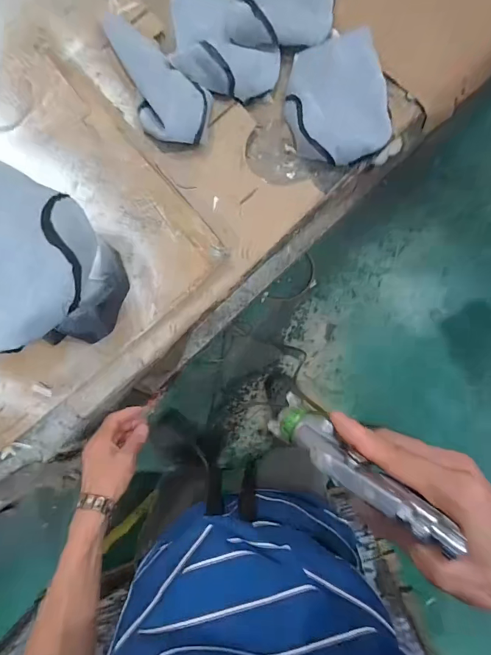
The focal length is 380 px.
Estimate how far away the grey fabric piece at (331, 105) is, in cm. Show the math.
Edge pixels: (347, 32), (346, 166)
Actual size ~ 23.7 cm
Size in pixels = sqrt((347 - 346)**2 + (166 - 32)**2) = 134 px
Depth = focal length * actual size / size in pixels = 380 * 23.7 / 134 = 67.2 cm
